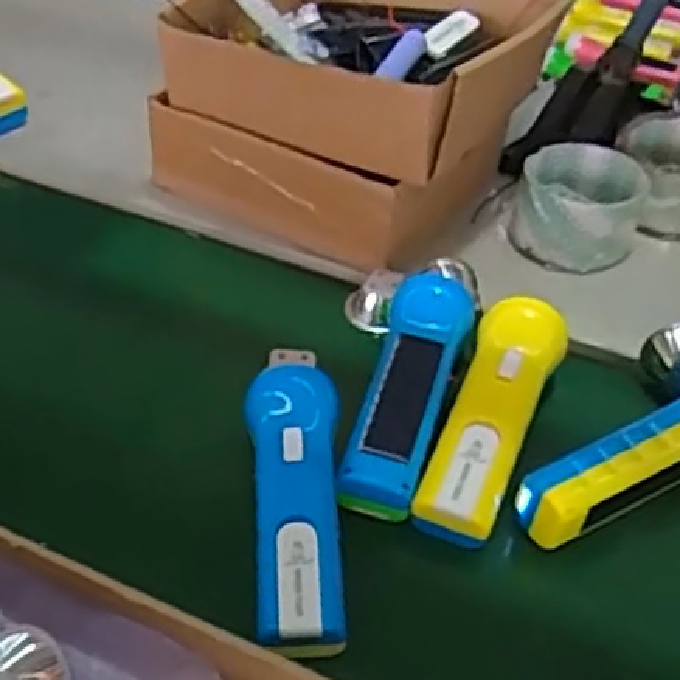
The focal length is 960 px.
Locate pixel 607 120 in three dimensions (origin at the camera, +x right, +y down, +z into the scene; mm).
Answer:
(202, -166, 780)

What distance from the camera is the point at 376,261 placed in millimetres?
657

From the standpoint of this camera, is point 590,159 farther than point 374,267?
Yes

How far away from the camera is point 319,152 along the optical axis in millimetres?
640

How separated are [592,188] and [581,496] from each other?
303mm

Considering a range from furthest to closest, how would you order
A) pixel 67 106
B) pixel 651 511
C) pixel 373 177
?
pixel 67 106
pixel 373 177
pixel 651 511

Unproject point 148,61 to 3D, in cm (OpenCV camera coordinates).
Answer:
(-16.6, -23.8, 83.5)

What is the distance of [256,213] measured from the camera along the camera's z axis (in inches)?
27.52

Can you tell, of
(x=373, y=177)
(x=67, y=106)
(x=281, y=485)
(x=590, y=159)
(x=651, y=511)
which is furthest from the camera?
(x=67, y=106)

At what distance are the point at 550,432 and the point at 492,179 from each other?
0.811ft

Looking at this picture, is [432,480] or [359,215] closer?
[432,480]

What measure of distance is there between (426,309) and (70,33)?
0.514 m

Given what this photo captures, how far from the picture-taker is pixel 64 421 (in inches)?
27.17

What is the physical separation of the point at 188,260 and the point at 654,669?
40.4cm

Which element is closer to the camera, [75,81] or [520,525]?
[520,525]

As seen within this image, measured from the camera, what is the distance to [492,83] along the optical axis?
24.94 inches

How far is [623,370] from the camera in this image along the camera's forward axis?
0.623 meters

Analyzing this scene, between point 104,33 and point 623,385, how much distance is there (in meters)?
0.570

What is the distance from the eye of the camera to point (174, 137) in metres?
0.706

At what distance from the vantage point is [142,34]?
0.871 meters

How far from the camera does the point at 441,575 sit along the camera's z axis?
53.4 centimetres

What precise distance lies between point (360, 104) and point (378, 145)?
0.091 feet

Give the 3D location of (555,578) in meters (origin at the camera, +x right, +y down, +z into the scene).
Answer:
(0.119, 0.133, 0.540)
